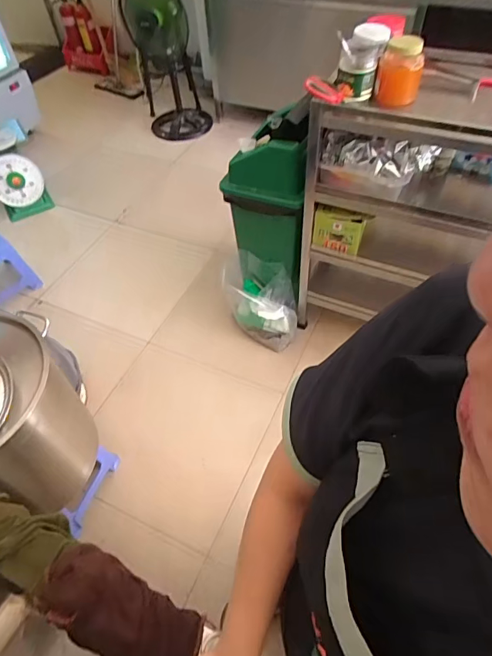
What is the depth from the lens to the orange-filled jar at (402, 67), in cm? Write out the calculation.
Opposite edges: (407, 35), (393, 108)
True size parallel to the image plane ≈ 18.6 cm
Size in the image = √((407 - 393)² + (108 - 35)²) = 74 px
Focal length ≈ 430 px
Distance = focal length × true size / size in the image = 430 × 18.6 / 74 = 108.1 cm
